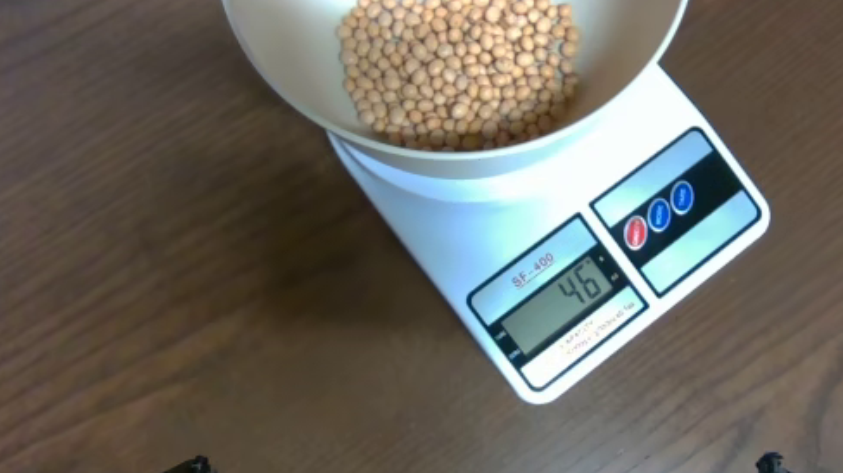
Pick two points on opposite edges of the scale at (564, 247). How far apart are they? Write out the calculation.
Physical size: about 15.1 cm
Edges: (431, 277), (678, 90)
Apparent size = sqrt((678 - 431)^2 + (277 - 90)^2) = 310 px
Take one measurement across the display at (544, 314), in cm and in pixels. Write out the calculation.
Physical size: about 5.1 cm
Edges: (513, 338), (601, 271)
Apparent size = sqrt((601 - 513)^2 + (338 - 271)^2) = 111 px
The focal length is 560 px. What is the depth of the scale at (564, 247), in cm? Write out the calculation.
Depth = focal length * physical size / apparent size = 560 * 15.1 / 310 = 27.3 cm
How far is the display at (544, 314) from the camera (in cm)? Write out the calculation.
Depth = focal length * physical size / apparent size = 560 * 5.1 / 111 = 25.7 cm
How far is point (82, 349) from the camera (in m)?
0.266
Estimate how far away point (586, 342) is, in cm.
25.8
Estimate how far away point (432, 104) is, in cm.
24.0
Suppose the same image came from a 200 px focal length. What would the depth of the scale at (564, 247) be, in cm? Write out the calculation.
Depth = focal length * physical size / apparent size = 200 * 15.1 / 310 = 9.7 cm
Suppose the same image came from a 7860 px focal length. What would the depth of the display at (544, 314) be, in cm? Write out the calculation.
Depth = focal length * physical size / apparent size = 7860 * 5.1 / 111 = 361.1 cm
